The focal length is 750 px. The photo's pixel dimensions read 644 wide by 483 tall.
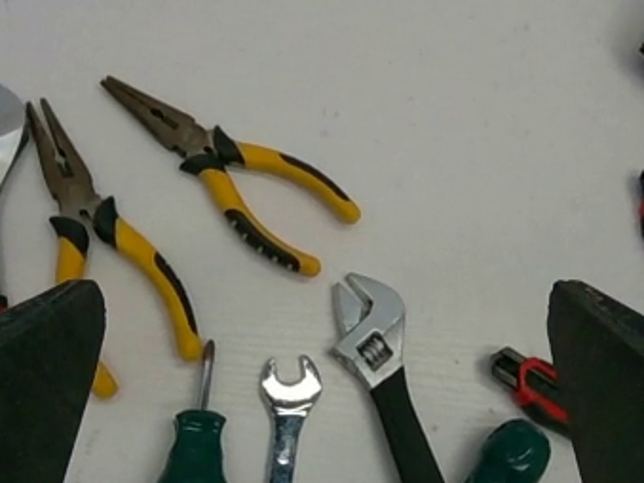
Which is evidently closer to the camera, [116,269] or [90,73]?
[116,269]

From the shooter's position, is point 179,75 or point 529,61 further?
point 529,61

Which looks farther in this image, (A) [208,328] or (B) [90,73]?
(B) [90,73]

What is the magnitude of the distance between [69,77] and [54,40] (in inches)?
0.97

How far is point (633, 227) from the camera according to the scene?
1.578 feet

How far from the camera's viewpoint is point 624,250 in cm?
47.4

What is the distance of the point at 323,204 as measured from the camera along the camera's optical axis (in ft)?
1.42

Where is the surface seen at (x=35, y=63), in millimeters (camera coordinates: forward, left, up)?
(415, 160, 99)

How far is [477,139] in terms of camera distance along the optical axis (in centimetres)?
47.2

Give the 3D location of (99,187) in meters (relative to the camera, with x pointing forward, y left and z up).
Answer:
(0.403, 0.119, 0.029)

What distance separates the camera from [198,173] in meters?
0.41

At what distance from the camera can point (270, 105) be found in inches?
17.45

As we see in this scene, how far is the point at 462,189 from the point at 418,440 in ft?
0.52

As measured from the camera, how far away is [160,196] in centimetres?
41.0

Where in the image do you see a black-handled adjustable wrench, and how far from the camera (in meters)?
[405, 461], 0.383 meters

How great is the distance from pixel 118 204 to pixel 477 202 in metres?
0.21

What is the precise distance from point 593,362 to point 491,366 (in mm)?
306

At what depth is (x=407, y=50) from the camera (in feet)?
1.57
